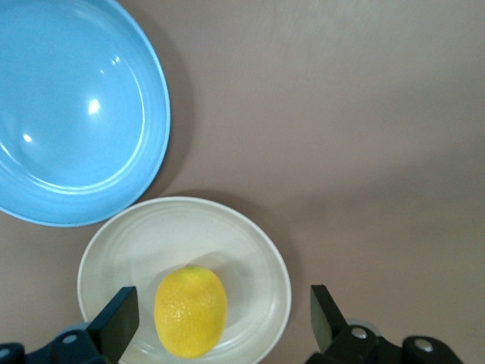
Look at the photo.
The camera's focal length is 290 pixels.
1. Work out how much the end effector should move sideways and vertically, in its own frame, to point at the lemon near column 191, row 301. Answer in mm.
You'd move 32 millimeters to the left and 46 millimeters down.
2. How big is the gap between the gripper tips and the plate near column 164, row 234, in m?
Approximately 0.121 meters.
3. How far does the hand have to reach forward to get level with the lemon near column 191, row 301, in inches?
Approximately 2.8 inches.
